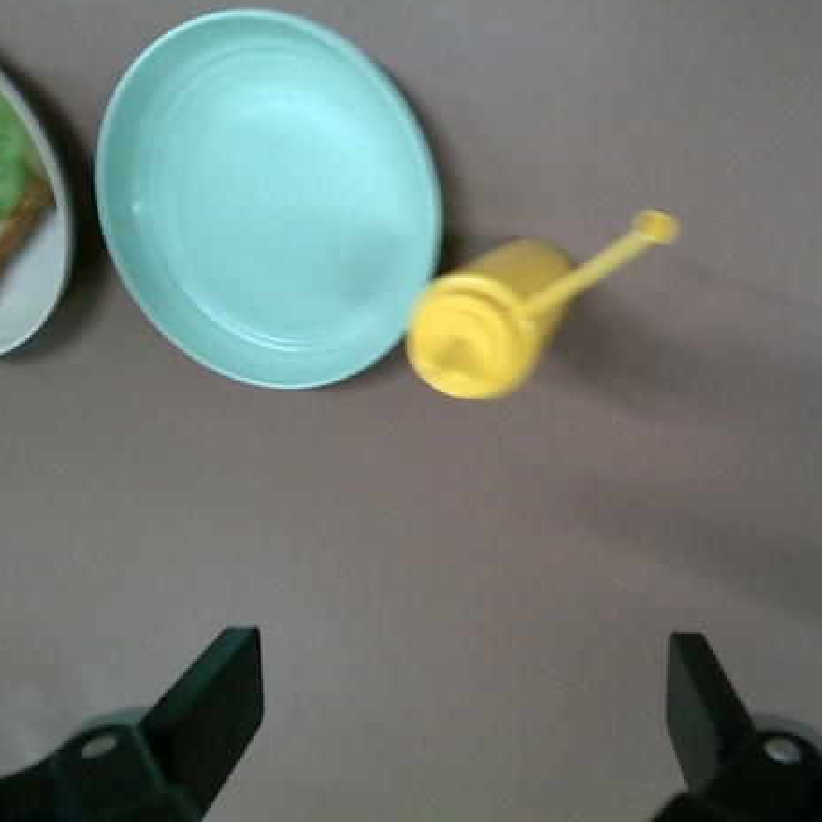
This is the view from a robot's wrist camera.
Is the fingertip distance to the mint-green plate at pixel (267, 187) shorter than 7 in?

Nope.

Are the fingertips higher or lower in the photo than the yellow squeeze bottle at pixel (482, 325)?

Lower.

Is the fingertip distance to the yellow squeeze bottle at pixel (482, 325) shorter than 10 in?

Yep.

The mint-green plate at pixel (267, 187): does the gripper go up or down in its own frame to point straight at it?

Up.

